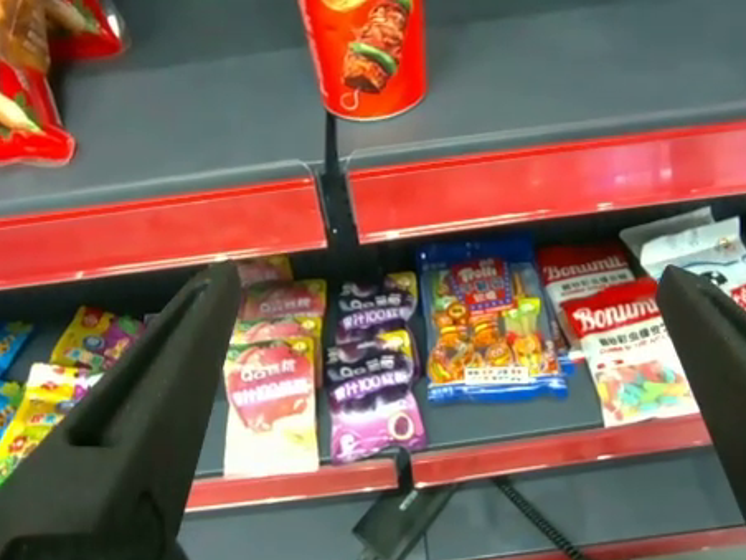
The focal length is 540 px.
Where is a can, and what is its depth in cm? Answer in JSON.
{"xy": [363, 32], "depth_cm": 27.7}
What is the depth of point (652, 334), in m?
0.64
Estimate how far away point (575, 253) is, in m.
0.76
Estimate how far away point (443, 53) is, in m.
0.35
